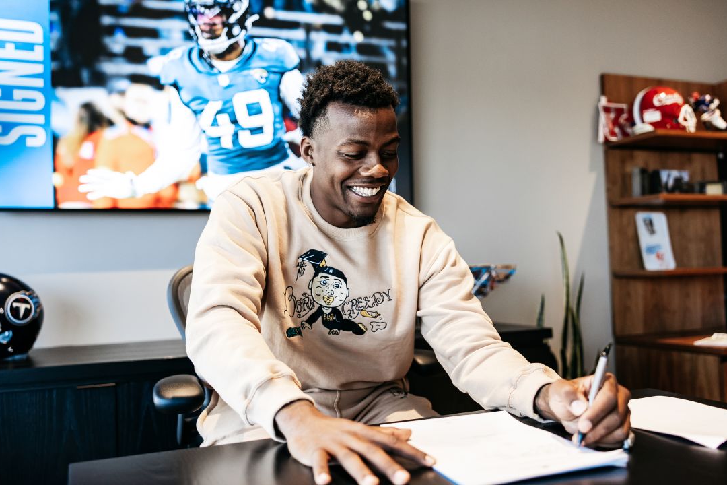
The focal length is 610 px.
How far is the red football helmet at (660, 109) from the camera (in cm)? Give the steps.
Edges: (632, 114), (695, 114)
Real span ≈ 33.2 cm
Span in pixels = 695 - 632 = 63 px
Distance from the camera = focal length · real span / span in pixels = 610 · 33.2 / 63 = 321.5 cm
